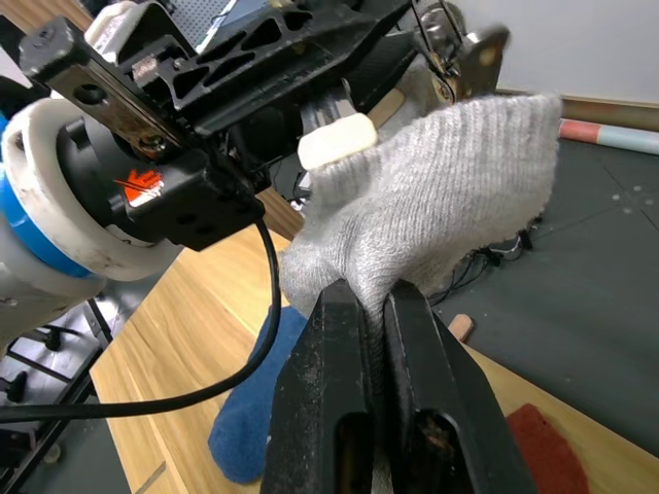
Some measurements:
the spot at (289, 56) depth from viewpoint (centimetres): 10
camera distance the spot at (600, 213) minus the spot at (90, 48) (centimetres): 81
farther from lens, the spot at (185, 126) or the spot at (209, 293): spot at (209, 293)
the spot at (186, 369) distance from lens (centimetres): 43
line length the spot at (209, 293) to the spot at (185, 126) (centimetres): 41
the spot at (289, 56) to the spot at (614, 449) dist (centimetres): 25
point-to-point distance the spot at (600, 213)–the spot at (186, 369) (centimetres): 91
